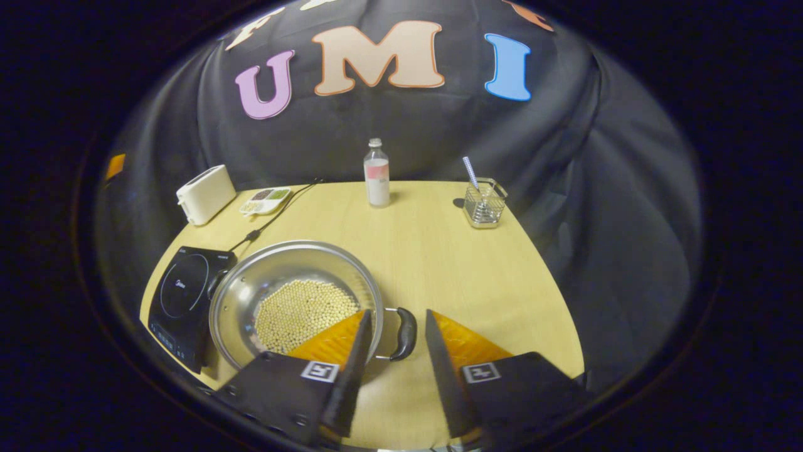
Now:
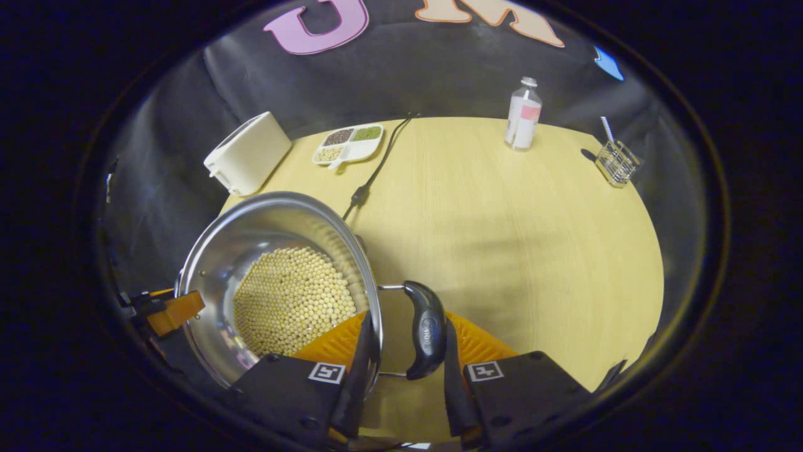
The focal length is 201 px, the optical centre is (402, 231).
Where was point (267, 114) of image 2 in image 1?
[223, 166]
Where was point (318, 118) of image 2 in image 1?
[260, 176]
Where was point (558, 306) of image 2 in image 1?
hidden
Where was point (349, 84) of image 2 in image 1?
[277, 153]
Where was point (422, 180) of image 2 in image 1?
[290, 229]
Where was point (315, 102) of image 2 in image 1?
[256, 164]
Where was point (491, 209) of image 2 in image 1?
hidden
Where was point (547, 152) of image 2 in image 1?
[407, 205]
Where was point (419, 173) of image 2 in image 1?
[291, 224]
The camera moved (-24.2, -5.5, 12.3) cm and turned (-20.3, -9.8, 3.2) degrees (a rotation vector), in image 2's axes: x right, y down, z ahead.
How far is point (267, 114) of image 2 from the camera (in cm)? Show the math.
In image 1: (223, 166)
Lens distortion: too large to triangulate
Depth by eye: about 34.1 cm
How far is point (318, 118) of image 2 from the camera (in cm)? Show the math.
In image 1: (260, 176)
Lens distortion: too large to triangulate
Depth by eye: about 48.5 cm
